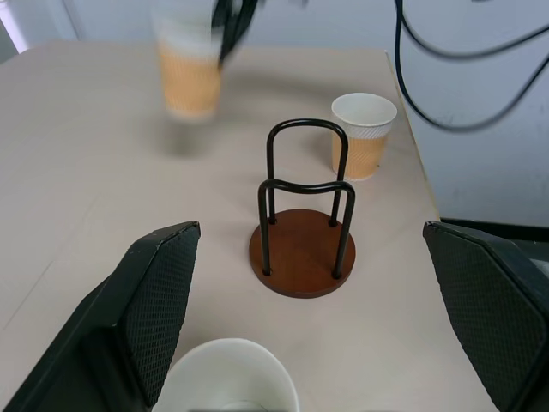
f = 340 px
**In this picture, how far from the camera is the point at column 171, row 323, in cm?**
7.9 cm, roughly.

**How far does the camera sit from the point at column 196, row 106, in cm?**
About 35.1 cm from the camera.

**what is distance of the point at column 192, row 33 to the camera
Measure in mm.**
Somewhere near 303 mm.

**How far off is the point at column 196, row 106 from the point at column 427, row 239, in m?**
About 0.302 m apart.

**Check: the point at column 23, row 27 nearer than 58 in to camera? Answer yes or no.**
yes

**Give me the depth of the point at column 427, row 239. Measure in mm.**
Approximately 103 mm.

